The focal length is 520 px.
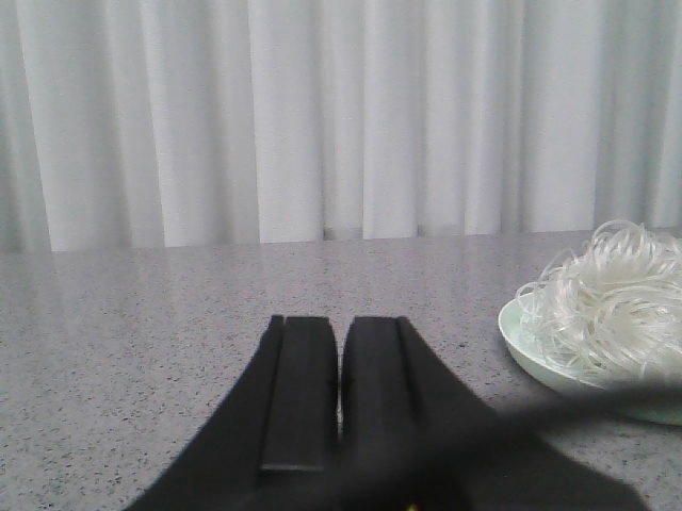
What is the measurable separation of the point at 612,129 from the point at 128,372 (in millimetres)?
691

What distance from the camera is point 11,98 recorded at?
0.708m

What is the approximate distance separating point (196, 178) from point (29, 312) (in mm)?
289

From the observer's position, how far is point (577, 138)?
0.716m

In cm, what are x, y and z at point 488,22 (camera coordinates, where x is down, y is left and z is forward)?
(-26.6, -18.7, 67.0)

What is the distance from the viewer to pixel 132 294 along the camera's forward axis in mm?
558

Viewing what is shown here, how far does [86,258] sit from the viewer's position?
71.6cm

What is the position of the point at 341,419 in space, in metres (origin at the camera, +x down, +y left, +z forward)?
(0.031, 0.000, 0.088)

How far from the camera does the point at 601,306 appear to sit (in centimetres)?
32.5

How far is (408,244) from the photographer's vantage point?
70.8 cm

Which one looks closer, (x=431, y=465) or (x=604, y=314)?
(x=431, y=465)

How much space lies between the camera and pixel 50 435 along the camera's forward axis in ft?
1.023

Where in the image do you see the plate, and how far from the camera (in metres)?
(522, 341), 0.372 metres

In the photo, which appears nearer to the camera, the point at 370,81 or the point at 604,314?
the point at 604,314

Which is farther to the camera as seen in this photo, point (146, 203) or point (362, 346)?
point (146, 203)

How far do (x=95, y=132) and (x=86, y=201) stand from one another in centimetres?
9.7

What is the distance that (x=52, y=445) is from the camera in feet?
0.992

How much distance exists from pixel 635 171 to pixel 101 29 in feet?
2.490

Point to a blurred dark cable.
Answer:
[575,405]
